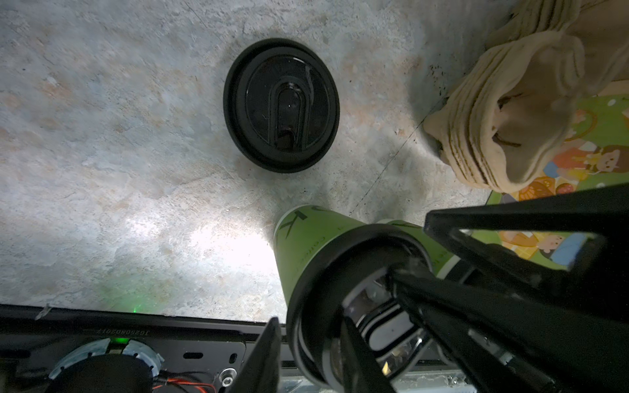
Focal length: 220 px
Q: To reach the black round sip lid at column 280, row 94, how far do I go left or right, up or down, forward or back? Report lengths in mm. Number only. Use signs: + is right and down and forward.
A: (-18, -81, 106)
